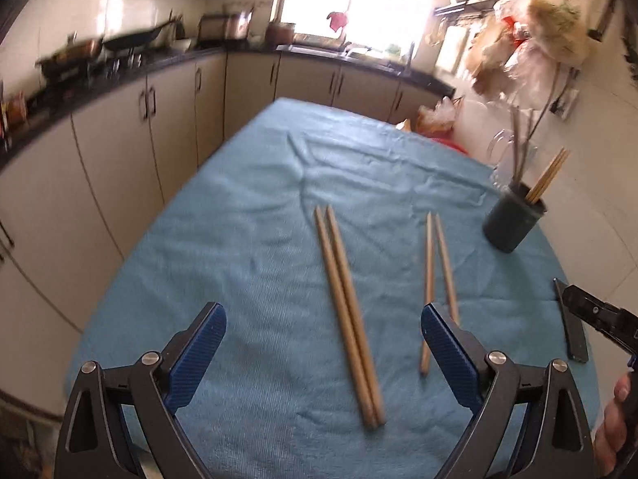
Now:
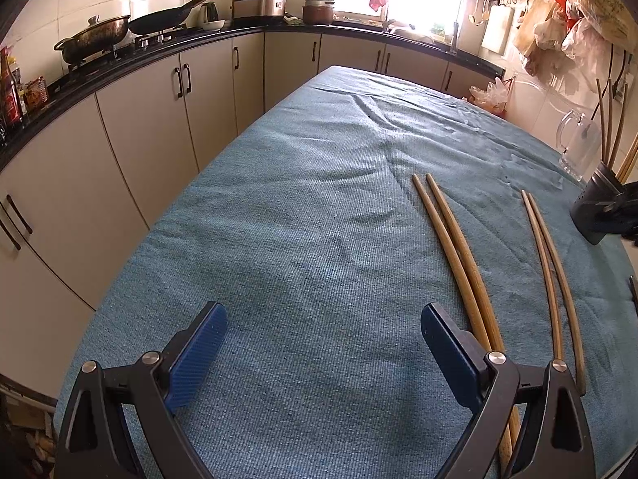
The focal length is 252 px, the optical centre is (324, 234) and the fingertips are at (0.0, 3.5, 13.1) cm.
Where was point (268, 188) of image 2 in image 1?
[209, 221]
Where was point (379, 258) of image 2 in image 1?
[278, 268]
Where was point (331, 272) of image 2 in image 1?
[244, 277]
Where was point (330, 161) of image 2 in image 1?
[254, 199]
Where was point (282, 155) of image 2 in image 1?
[220, 195]
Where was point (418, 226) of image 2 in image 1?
[311, 246]
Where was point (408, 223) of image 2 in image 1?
[304, 243]
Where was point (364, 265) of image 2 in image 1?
[266, 272]
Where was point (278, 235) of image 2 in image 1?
[213, 254]
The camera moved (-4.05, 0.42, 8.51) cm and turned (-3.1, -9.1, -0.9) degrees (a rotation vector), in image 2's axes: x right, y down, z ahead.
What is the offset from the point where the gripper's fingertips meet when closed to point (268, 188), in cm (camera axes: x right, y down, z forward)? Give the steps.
Same point in image 1: (209, 221)
Lens distortion: small
Without the rotation = (209, 221) rotated by (3.1, 9.1, 0.9) degrees = (254, 207)
Parallax in y = 207 - 188 = 19 px
Pixels from centre = 207 - 234 = -27 px
Depth = (focal length * move down - pixels from centre * move ahead) / parallax = (252 * 0.42 - (-27) * 8.51) / 19 = (105.84 - (-229.77)) / 19 = 335.61 / 19 = 17.7 cm
Right of the camera = (x - centre x) * depth / focal length = (268 - 324) * 17.7 / 252 = -3.9 cm
Down from the camera = (y - centre y) * depth / focal length = (188 - 234) * 17.7 / 252 = -3.2 cm
From the fingertips = (right, down, depth) - fingertips = (-3.9, -3.2, 17.7) - (0.0, 3.5, 13.1) = (-3.9, -6.7, 4.6) cm
Between the fingers? no
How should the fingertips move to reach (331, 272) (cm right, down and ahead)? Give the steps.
Same point in image 1: (244, 277)
Lens distortion: too large to triangulate
Depth by eye: about 13.7 cm
Right of the camera = (x - centre x) * depth / focal length = (331 - 324) * 13.7 / 252 = 0.4 cm
Down from the camera = (y - centre y) * depth / focal length = (272 - 234) * 13.7 / 252 = 2.1 cm
From the fingertips = (right, down, depth) - fingertips = (0.4, 2.1, 13.7) - (0.0, 3.5, 13.1) = (0.4, -1.4, 0.6) cm
Between the fingers? maybe
